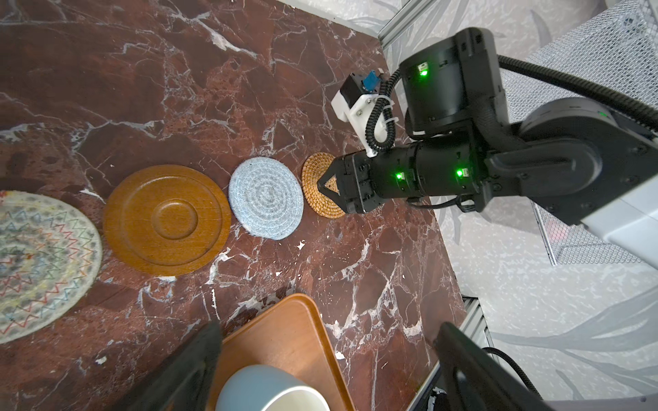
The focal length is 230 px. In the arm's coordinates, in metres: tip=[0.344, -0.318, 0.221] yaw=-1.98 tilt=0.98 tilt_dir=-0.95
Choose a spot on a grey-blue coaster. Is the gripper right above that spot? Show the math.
Grey-blue coaster: pixel (266, 197)
Where the gripper would land: (207, 308)
Gap right in the image ≈ 0.051 m
Gap up in the image ≈ 0.127 m
Image right, in the arm's axes = (cos(yaw), sin(yaw)) = (cos(-1.98), sin(-1.98)) = (-0.398, -0.917)
Image up, in the arm's axes = (-sin(yaw), cos(yaw)) = (0.917, -0.398)
Move = gap right × image right + gap up × image up = 0.051 × (-0.398, -0.917) + 0.127 × (0.917, -0.398) = (0.096, -0.097) m
Goal = tip + move = (0.344, -0.318) + (0.096, -0.097) = (0.440, -0.415) m
Distance to move = √(0.096² + (-0.097)²) = 0.136 m
Lined up (within 0.02 m)? 0.136 ≥ 0.02, so no
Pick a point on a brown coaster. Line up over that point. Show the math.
Brown coaster: pixel (167, 210)
Where the gripper would land: (207, 308)
Gap right in the image ≈ -0.054 m
Gap up in the image ≈ 0.091 m
Image right, in the arm's axes = (cos(yaw), sin(yaw)) = (cos(-1.98), sin(-1.98)) = (-0.398, -0.917)
Image up, in the arm's axes = (-sin(yaw), cos(yaw)) = (0.917, -0.398)
Move = gap right × image right + gap up × image up = -0.054 × (-0.398, -0.917) + 0.091 × (0.917, -0.398) = (0.105, 0.013) m
Goal = tip + move = (0.344, -0.318) + (0.105, 0.013) = (0.449, -0.305) m
Distance to move = √(0.105² + 0.013²) = 0.106 m
Lined up to begin with (within 0.02 m)? 0.106 ≥ 0.02, so no
